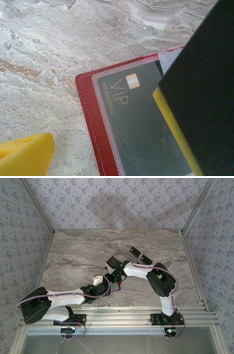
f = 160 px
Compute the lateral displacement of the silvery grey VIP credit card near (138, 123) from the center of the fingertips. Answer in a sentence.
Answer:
Measured sideways from the fingers, the position of the silvery grey VIP credit card near (138, 123) is 0.6 cm to the right.
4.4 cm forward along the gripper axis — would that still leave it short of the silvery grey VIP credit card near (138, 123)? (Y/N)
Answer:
N
